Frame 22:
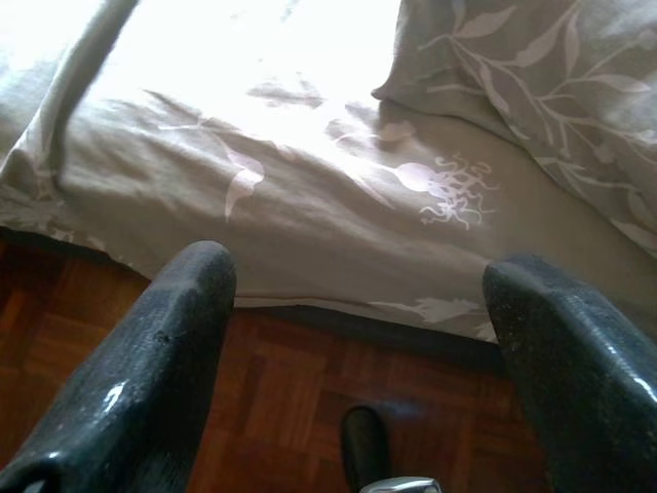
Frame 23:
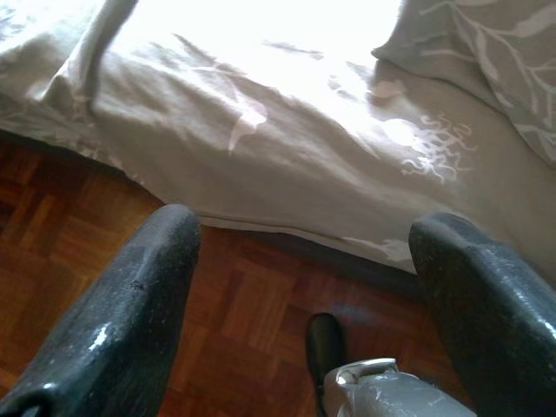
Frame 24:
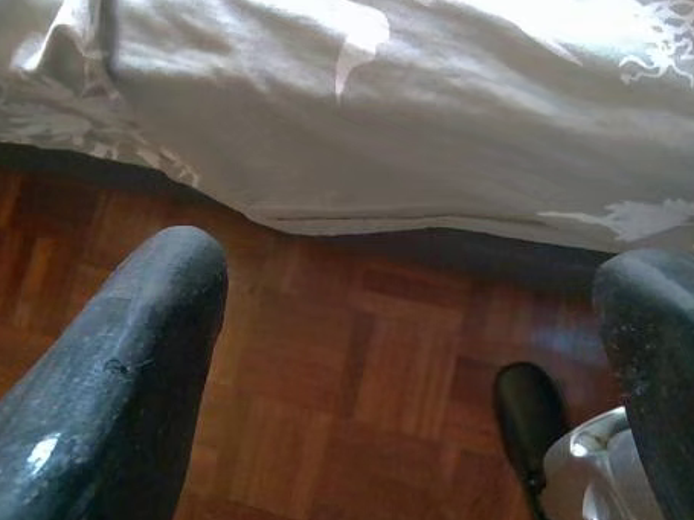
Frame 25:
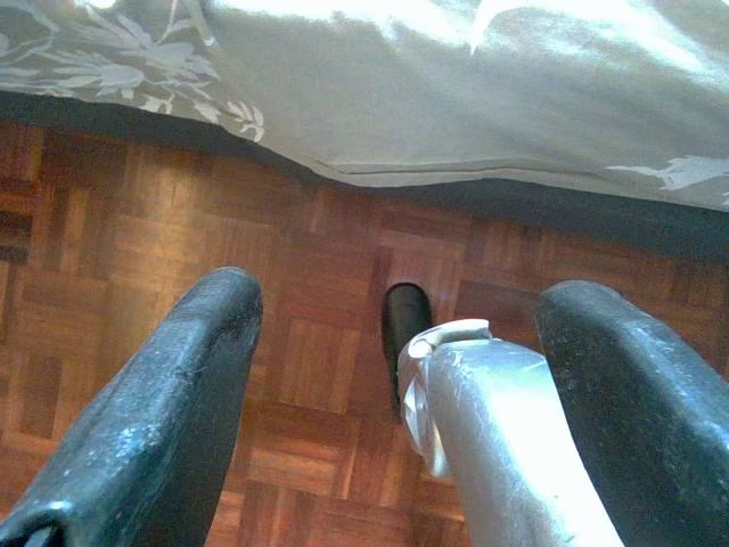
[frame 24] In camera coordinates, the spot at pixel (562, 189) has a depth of 33.9 centimetres.
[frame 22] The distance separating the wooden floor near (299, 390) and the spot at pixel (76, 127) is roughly 50.9 centimetres.
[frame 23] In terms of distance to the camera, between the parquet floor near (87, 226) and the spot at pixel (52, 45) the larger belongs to the parquet floor near (87, 226).
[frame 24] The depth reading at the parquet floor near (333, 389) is 73.3 centimetres.
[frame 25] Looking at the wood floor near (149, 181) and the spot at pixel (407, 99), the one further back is the wood floor near (149, 181).
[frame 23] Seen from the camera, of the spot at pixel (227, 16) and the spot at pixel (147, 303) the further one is the spot at pixel (227, 16).
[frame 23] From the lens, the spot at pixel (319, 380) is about 60.8 centimetres away.
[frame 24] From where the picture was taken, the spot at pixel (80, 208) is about 83.5 centimetres away.
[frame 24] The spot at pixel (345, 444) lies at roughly 72.4 centimetres from the camera.
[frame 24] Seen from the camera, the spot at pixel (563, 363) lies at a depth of 68.3 centimetres.
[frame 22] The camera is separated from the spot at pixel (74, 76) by 31.8 centimetres.
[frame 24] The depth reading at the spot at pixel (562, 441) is 40.7 centimetres.
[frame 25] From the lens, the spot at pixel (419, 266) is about 66.0 centimetres away.
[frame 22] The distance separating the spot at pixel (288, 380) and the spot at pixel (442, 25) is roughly 57.4 centimetres.
